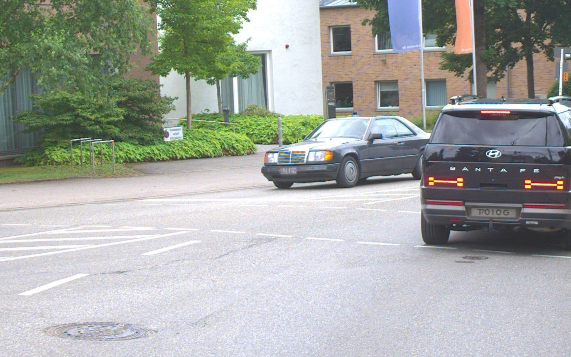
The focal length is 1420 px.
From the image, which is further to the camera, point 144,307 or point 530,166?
point 530,166

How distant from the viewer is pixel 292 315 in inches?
445

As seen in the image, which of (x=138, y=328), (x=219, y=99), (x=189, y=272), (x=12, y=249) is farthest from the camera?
(x=219, y=99)

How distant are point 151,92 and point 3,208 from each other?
13.6 metres

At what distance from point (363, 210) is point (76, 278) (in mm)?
8114

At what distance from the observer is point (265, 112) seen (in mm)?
46137

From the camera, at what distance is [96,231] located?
1853cm

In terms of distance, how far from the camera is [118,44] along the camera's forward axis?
1259 inches

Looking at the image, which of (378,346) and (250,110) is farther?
(250,110)

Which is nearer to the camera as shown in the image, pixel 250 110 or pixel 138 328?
pixel 138 328

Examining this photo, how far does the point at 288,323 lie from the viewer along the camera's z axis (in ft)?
35.6

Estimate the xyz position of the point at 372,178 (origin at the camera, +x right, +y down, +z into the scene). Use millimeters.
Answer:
(1648, 11, 27028)

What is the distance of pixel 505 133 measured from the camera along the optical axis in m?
17.1

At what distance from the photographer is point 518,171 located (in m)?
15.0

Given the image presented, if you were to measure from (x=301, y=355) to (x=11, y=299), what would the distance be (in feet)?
11.7

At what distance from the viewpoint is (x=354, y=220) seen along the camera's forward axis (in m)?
19.8

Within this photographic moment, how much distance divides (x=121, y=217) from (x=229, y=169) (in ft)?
44.4

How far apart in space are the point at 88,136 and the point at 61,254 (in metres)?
19.8

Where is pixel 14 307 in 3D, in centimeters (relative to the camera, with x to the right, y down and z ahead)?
(-220, 104, 1155)

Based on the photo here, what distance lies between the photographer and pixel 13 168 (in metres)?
34.7

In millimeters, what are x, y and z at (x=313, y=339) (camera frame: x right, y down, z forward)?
(202, 1140, 10171)

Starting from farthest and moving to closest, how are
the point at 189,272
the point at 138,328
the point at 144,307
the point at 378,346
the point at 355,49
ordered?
1. the point at 355,49
2. the point at 189,272
3. the point at 144,307
4. the point at 138,328
5. the point at 378,346

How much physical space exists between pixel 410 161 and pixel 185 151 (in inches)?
400
